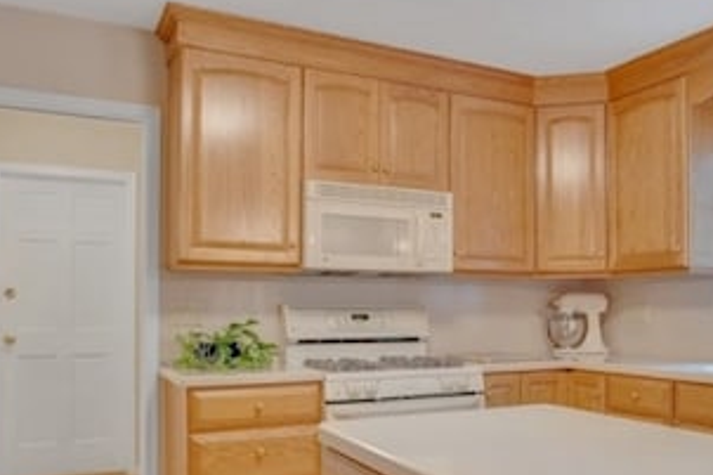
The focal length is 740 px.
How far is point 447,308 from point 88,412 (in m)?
2.77

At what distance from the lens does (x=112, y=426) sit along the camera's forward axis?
211 inches

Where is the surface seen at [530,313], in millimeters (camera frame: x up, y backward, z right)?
(-443, -4193, 1020)

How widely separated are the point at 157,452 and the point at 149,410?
7.9 inches

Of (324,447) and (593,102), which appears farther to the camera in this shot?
(593,102)

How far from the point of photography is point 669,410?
9.52 feet

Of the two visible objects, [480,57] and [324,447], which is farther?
[480,57]

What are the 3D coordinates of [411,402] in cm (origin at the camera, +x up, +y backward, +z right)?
(-73, -319, 25)

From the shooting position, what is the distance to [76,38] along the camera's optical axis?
352cm

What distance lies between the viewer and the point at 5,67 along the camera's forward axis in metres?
3.42

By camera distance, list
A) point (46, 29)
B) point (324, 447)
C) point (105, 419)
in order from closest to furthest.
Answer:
point (324, 447) → point (46, 29) → point (105, 419)

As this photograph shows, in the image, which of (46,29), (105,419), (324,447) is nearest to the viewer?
(324,447)

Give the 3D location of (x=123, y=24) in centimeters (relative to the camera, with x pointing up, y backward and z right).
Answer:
(91, -356, -99)

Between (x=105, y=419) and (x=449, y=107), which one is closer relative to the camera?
(x=449, y=107)

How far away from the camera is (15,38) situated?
3437 millimetres

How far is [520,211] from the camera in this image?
3.94 meters

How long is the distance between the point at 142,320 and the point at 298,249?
785 mm

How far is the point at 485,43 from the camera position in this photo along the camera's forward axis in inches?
140

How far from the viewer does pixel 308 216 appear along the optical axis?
11.3 ft

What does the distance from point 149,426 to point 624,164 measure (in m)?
2.66

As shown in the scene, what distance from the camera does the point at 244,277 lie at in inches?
145

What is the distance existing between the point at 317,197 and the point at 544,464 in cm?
239

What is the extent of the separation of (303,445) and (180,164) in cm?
130
